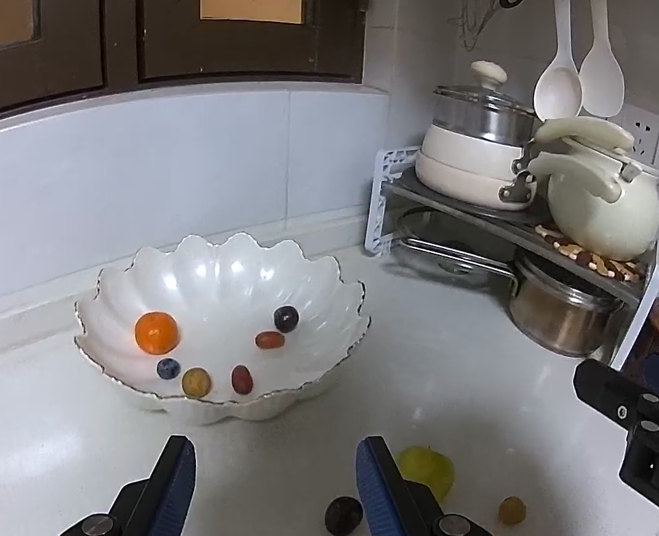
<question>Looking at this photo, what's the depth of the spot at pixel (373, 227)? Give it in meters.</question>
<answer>0.620 meters.</answer>
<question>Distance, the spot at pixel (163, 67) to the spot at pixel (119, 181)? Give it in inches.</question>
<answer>6.5 inches or so.</answer>
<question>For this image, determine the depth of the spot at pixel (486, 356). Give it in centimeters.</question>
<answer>The camera is 46.4 centimeters from the spot at pixel (486, 356).</answer>
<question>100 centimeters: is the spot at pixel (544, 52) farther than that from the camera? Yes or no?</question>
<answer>No</answer>
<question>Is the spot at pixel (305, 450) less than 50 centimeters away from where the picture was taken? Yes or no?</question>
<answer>Yes</answer>
